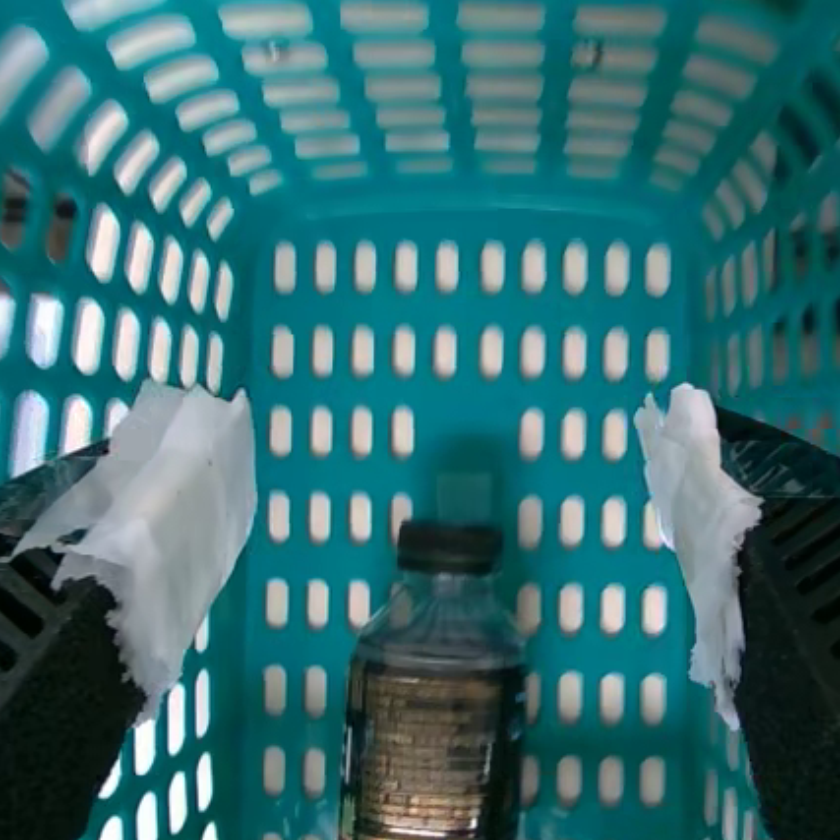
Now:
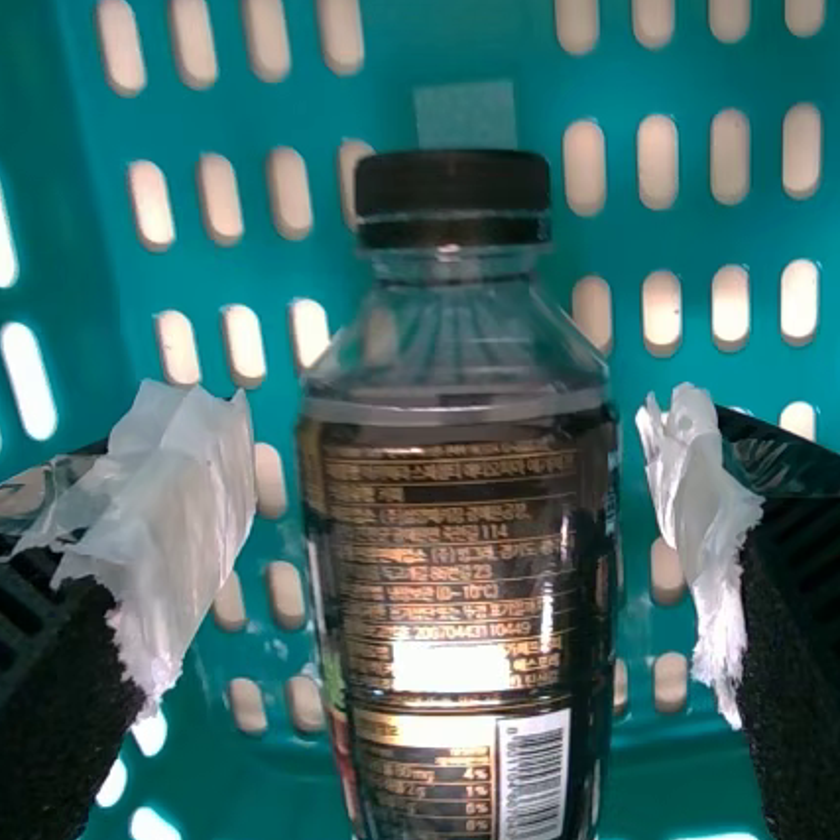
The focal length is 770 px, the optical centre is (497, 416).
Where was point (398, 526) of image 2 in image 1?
[400, 721]
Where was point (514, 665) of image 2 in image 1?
[454, 813]
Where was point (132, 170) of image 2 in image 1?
[271, 495]
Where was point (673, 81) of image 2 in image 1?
[583, 478]
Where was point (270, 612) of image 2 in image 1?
[300, 786]
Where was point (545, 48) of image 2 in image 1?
[512, 457]
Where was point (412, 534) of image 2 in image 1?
[406, 727]
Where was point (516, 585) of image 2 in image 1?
[459, 763]
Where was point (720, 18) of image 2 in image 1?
[609, 450]
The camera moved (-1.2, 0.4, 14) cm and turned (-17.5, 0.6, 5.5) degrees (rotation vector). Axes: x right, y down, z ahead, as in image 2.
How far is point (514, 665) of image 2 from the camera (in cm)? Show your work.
Match in image 1: (454, 813)
Lens distortion: small
With the camera's turn undone = (454, 813) rotated by (17.5, -0.6, -5.5) degrees = (474, 551)
Disparity in y = 551 - 665 = -114 px
Pixels from centre = 551 - 416 = 135 px
Depth = (focal length * move down - pixels from centre * move ahead) / disparity = (770 * 0.4 - 135 * 14) / (-114) = (308 - 1890) / (-114) = -1582 / (-114) = 13.9 cm
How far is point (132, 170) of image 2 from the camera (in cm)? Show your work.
Match in image 1: (271, 495)
Lens distortion: small
With the camera's turn undone = (271, 495) rotated by (17.5, -0.6, -5.5) degrees = (257, 280)
Disparity in x = 257 - 132 = 125 px
Pixels from centre = 257 - 497 = -240 px
Depth = (focal length * move right - pixels from centre * move ahead) / disparity = (770 * (-1.2) - (-240) * 14) / 125 = (-924 - (-3360)) / 125 = 2436 / 125 = 19.5 cm
